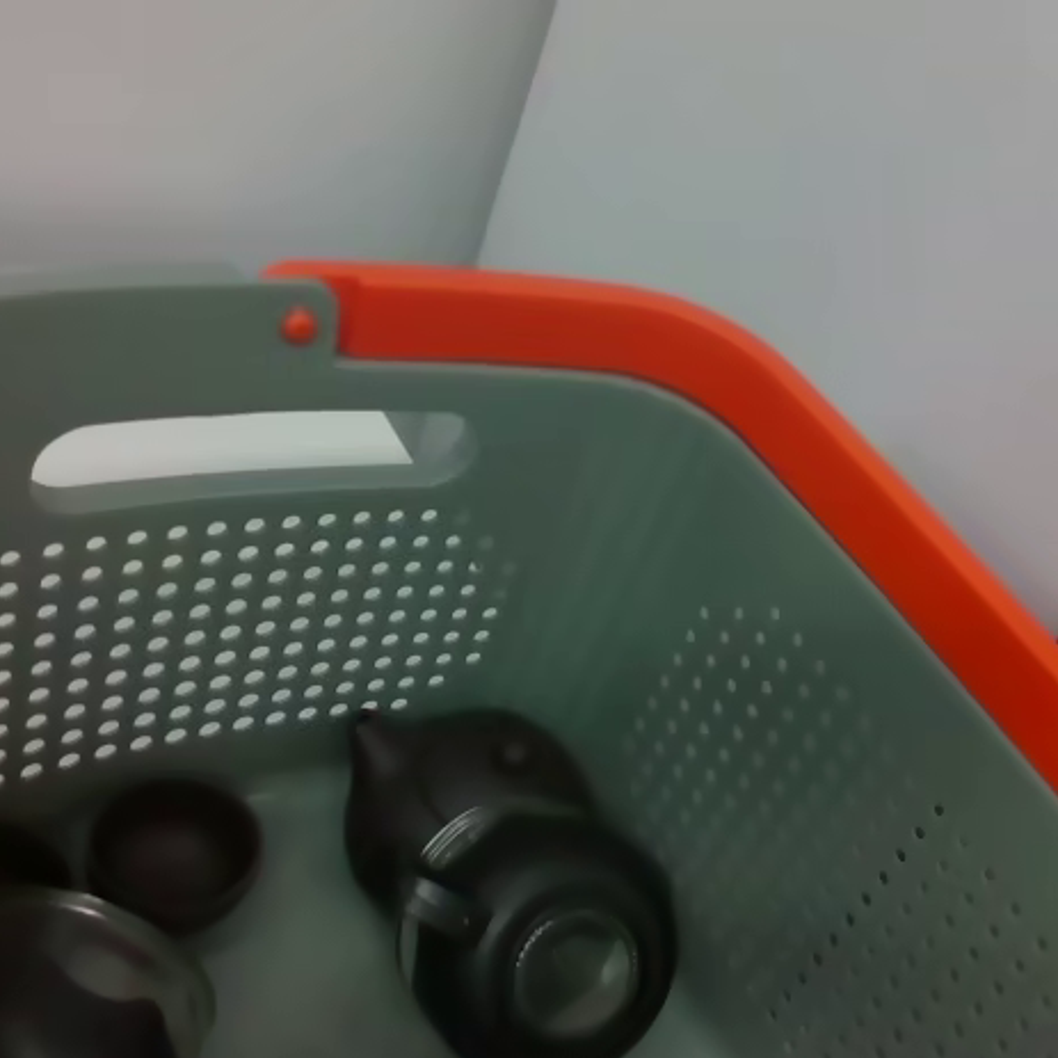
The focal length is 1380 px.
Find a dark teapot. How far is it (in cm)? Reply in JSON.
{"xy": [506, 926], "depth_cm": 37.5}
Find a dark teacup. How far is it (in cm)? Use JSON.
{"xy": [170, 851], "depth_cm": 39.9}
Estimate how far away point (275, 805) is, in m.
0.443
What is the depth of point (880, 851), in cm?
36.4
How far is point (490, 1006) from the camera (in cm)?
37.5
